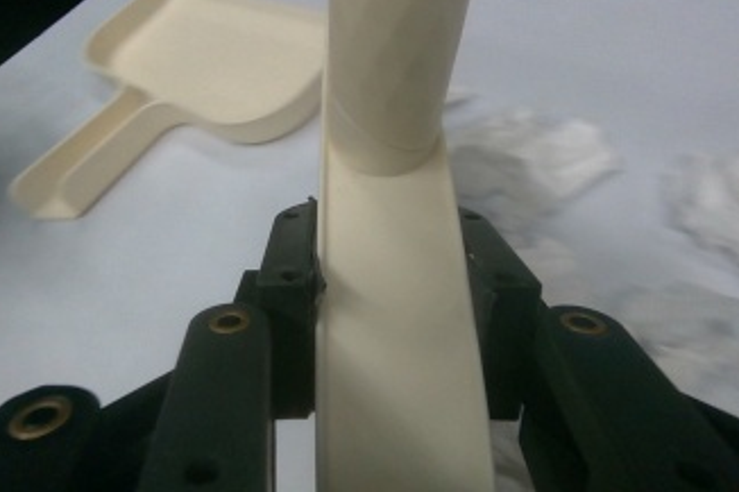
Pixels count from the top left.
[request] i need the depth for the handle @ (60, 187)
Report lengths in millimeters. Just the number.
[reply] 237
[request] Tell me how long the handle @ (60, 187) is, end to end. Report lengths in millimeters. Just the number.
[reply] 83
